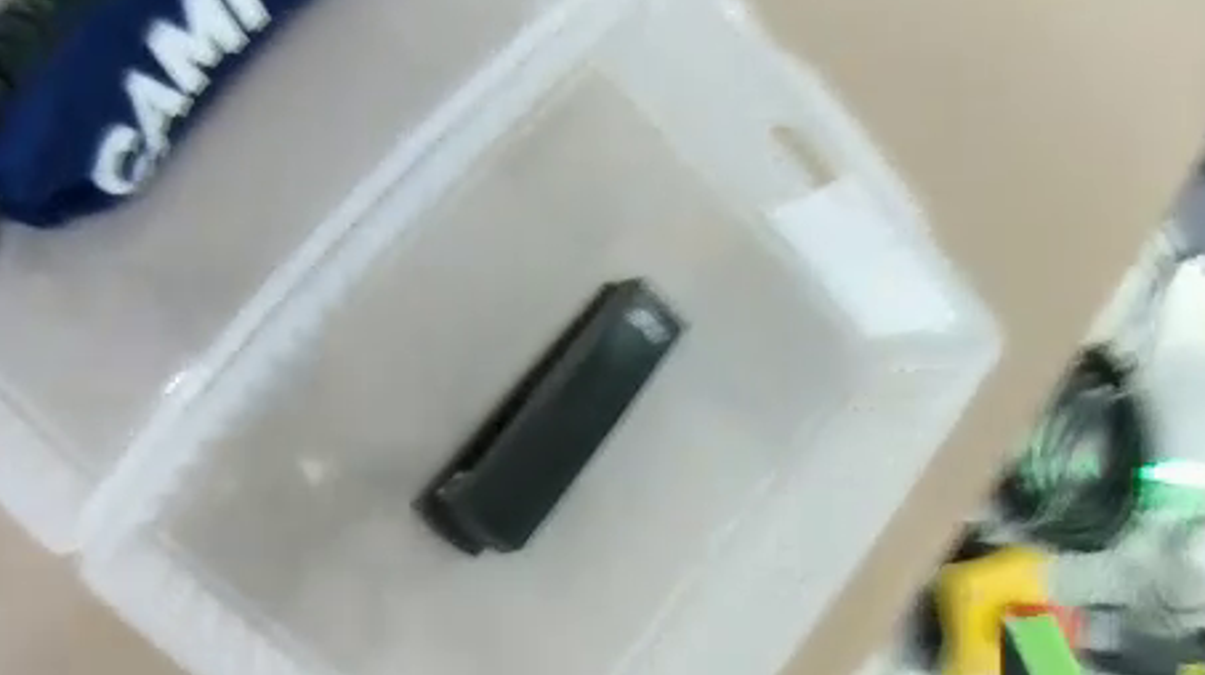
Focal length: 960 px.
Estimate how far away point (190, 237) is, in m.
0.33
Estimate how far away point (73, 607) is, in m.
0.30
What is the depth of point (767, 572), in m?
0.41
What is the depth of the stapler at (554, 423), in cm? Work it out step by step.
Actual size ≈ 12.7 cm
Edge pixels: (450, 543), (663, 301)
Size in pixels = sqrt((663 - 450)^2 + (543 - 301)^2) = 322 px
Depth = focal length * actual size / size in pixels = 960 * 12.7 / 322 = 37.9 cm
